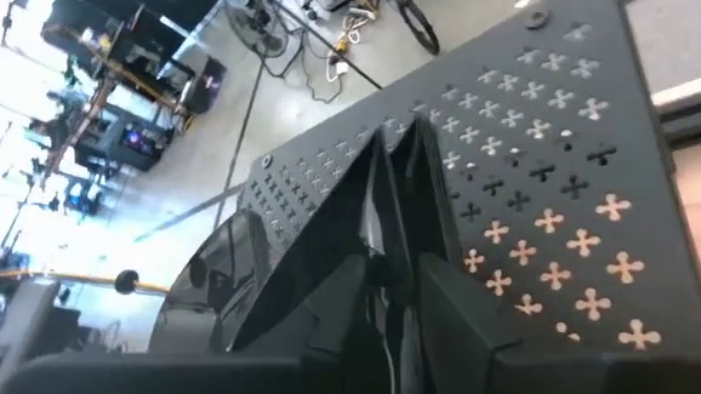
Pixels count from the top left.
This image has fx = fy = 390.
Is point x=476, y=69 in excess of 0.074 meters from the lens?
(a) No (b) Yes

b

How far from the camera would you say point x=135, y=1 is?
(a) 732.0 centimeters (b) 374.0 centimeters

b

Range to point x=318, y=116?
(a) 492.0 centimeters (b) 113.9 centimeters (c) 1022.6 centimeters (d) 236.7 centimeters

d

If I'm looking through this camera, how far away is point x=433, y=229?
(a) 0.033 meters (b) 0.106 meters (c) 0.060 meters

b

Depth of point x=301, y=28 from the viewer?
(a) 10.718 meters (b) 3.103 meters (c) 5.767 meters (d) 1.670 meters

b

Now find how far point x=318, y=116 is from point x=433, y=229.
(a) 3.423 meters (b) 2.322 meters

b

